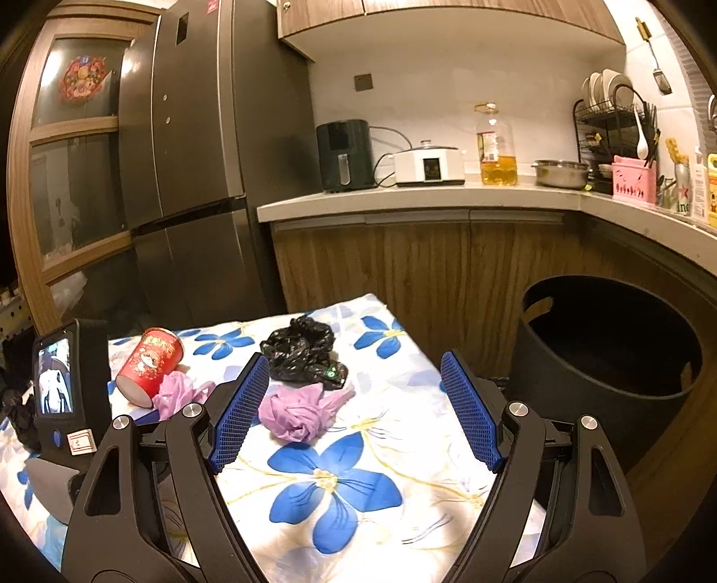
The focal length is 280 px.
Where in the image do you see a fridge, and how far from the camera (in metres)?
[197, 156], 0.671 metres

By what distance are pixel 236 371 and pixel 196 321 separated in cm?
82.2

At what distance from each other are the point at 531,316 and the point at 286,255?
75.6cm

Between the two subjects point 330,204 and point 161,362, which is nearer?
point 161,362

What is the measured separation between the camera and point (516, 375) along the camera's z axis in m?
0.209

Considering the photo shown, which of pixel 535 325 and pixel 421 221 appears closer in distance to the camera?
pixel 535 325

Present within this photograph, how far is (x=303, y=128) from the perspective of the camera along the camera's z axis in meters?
1.083

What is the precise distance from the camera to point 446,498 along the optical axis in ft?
0.451

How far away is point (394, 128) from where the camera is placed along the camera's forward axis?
1.108 metres

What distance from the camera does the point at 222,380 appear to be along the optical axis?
271 millimetres

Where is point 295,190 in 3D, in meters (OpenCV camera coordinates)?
(-0.244, -0.386, 1.051)

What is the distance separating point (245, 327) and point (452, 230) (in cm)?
57.2

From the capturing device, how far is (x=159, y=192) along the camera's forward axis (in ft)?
2.512

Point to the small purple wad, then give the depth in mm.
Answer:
[296, 413], 191 mm

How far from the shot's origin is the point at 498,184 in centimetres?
89.5

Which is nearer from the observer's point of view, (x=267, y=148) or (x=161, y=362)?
(x=161, y=362)

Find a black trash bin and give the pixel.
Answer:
(609, 358)

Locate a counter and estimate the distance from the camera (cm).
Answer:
(448,197), 66.0 cm

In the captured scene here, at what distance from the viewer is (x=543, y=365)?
159 mm

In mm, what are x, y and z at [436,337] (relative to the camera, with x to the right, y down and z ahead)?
(262, 166, 841)

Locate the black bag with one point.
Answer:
[304, 349]

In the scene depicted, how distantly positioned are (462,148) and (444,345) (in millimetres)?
868
